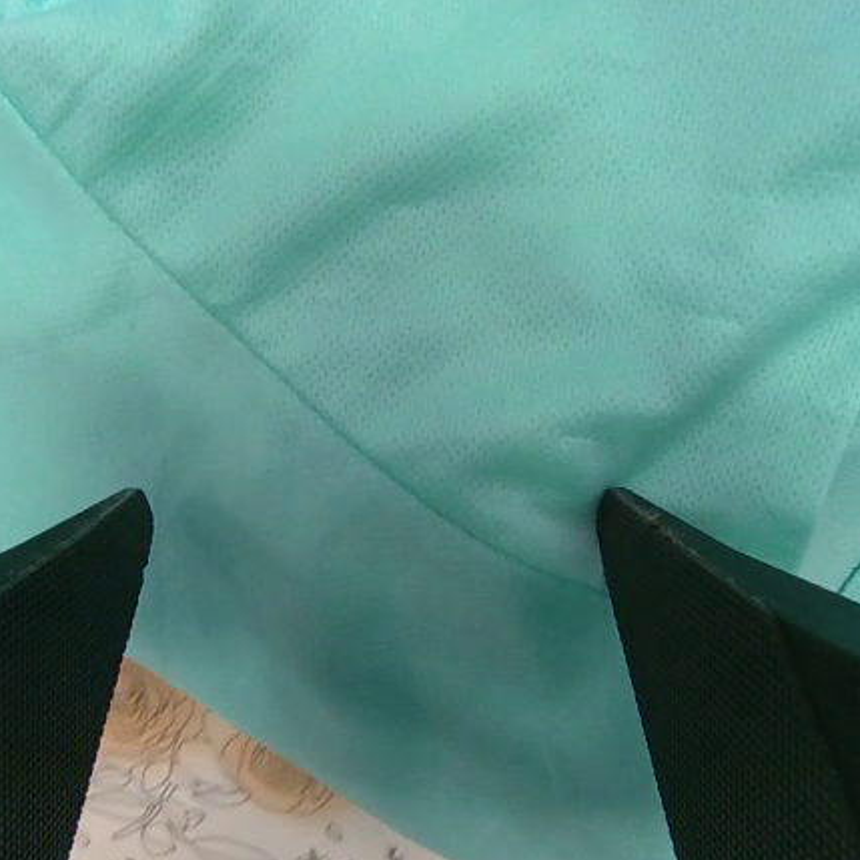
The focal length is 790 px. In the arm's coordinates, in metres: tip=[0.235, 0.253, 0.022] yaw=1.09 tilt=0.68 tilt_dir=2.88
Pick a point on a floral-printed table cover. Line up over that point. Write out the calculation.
Floral-printed table cover: at (193, 800)
Spot straight below the gripper: (380, 495)
Error right in the picture ≈ -0.046 m
Error up in the picture ≈ -0.080 m
Picture right, in the arm's axes = (cos(yaw), sin(yaw)) = (cos(1.09), sin(1.09)) = (0.462, 0.887)
Picture up, in the arm's axes = (-sin(yaw), cos(yaw)) = (-0.887, 0.462)
Move = error right × picture right + error up × picture up = -0.046 × (0.462, 0.887) + (-0.080) × (-0.887, 0.462) = (0.050, -0.078) m
New position = tip + move = (0.235, 0.253) + (0.050, -0.078) = (0.285, 0.175) m
Length of the move = √(0.050² + (-0.078)²) = 0.093 m
Lined up to begin with (within 0.02 m)? 0.093 ≥ 0.02, so no
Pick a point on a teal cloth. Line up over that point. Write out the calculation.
Teal cloth: at (375, 239)
Spot straight below the gripper: (380, 495)
Error right in the picture ≈ -0.001 m
Error up in the picture ≈ 0.049 m
Picture right, in the arm's axes = (cos(yaw), sin(yaw)) = (cos(1.09), sin(1.09)) = (0.462, 0.887)
Picture up, in the arm's axes = (-sin(yaw), cos(yaw)) = (-0.887, 0.462)
Move = error right × picture right + error up × picture up = -0.001 × (0.462, 0.887) + 0.049 × (-0.887, 0.462) = (-0.044, 0.022) m
New position = tip + move = (0.235, 0.253) + (-0.044, 0.022) = (0.191, 0.275) m
Length of the move = √((-0.044)² + 0.022²) = 0.049 m
Lined up to begin with (within 0.02 m)? 0.049 ≥ 0.02, so no
